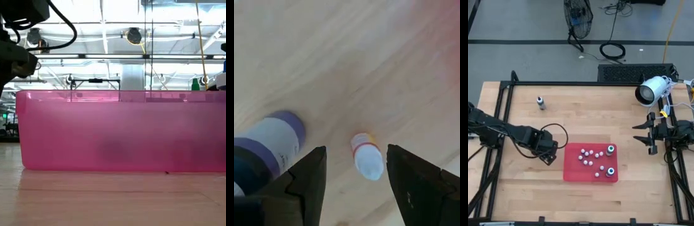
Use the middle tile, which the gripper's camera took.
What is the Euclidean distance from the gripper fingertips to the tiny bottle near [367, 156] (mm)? The gap from the gripper tips to the tiny bottle near [367, 156] is around 15 mm.
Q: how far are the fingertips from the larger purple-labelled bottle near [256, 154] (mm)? The gap from the gripper tips to the larger purple-labelled bottle near [256, 154] is around 50 mm.
